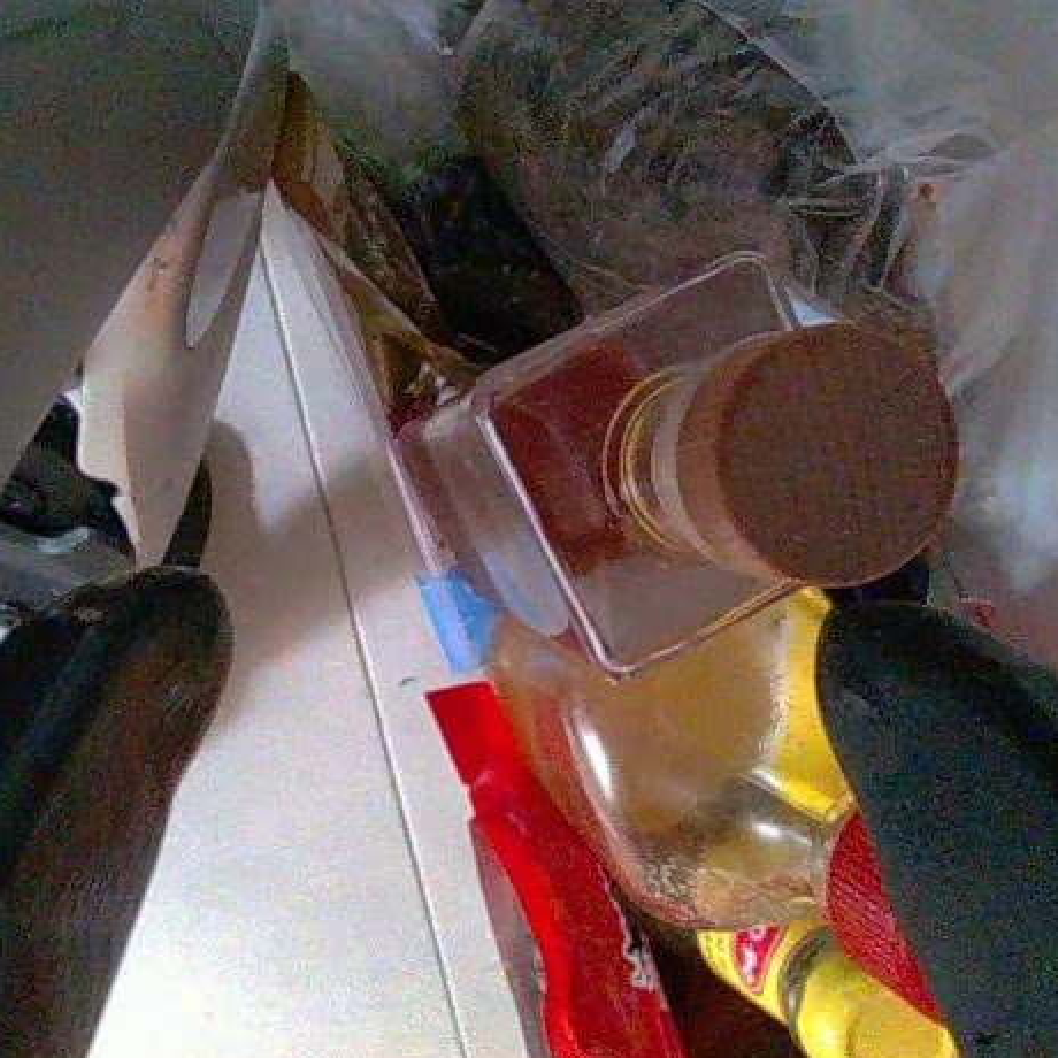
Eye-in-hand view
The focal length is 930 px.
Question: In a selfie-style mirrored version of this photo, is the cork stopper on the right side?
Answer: No

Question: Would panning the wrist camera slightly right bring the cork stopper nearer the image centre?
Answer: Yes

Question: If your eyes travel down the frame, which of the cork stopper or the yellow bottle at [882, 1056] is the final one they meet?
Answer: The yellow bottle

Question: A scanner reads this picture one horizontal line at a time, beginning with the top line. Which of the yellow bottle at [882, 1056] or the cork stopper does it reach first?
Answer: The cork stopper

